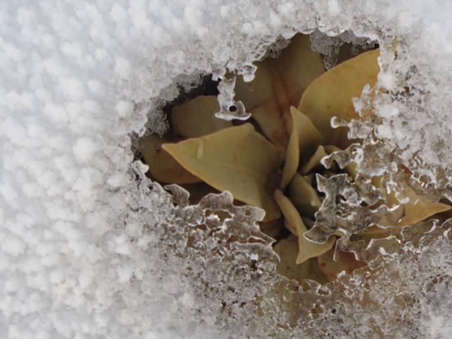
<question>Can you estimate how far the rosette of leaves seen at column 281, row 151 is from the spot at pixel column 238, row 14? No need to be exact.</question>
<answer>I get 52 mm.</answer>
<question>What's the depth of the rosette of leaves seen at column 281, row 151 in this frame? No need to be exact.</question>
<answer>That's 310 mm.</answer>
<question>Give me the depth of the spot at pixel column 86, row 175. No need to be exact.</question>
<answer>Close to 268 mm.</answer>
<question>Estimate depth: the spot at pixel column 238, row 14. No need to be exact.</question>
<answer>276 mm, roughly.</answer>
